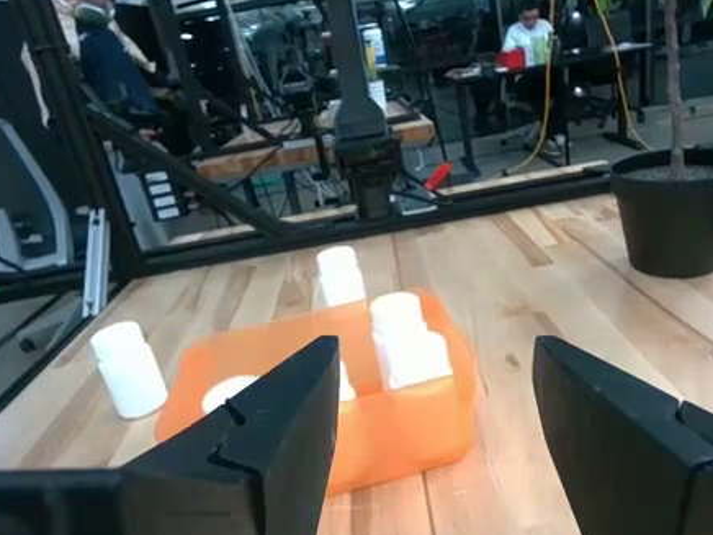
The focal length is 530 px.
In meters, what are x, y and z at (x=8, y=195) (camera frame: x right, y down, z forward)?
(-1.477, -0.306, 2.376)

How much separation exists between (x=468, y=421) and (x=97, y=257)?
1.911ft

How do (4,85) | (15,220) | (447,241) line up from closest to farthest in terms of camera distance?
(447,241) < (15,220) < (4,85)

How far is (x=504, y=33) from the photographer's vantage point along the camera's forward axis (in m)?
3.453

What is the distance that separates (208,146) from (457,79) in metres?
2.041

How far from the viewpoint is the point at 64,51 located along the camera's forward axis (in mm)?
682

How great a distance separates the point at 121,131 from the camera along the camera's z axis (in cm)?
71.5

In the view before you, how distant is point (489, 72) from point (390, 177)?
117.16 inches

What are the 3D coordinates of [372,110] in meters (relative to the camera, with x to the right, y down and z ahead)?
(0.022, -0.206, 0.704)

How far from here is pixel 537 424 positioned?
0.341 meters

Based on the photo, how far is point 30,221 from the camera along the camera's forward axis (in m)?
2.457

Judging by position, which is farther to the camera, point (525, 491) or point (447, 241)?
point (447, 241)

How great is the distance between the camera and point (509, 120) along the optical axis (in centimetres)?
359.0

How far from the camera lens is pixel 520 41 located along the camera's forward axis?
342.4 cm

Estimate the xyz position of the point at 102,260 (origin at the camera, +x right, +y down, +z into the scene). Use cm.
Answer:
(-33.2, -0.8, 72.4)

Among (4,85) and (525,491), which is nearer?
(525,491)

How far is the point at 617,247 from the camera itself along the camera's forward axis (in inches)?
22.18

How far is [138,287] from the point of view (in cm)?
75.0

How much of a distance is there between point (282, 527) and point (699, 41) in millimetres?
4887

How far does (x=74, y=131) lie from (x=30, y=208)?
6.603ft

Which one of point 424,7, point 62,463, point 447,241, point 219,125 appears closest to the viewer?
point 62,463

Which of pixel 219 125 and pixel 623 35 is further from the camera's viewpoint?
pixel 623 35

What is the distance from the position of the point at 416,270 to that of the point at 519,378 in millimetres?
245
